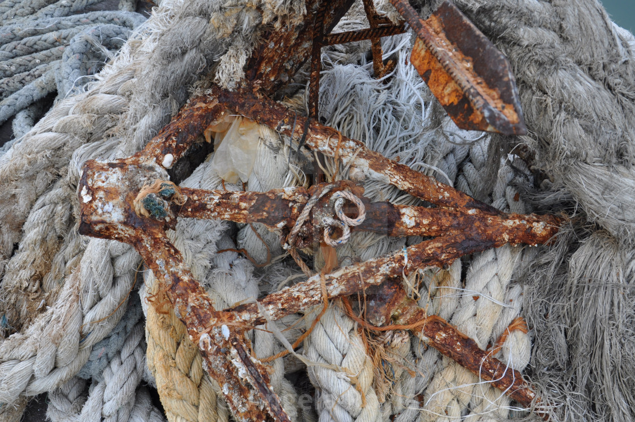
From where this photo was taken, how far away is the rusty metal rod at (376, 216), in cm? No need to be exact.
77
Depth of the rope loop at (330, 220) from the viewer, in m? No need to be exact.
0.75
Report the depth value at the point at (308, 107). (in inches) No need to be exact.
34
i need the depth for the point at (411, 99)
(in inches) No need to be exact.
37
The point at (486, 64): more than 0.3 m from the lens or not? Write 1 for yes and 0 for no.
1
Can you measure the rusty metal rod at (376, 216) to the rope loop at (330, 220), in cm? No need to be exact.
5
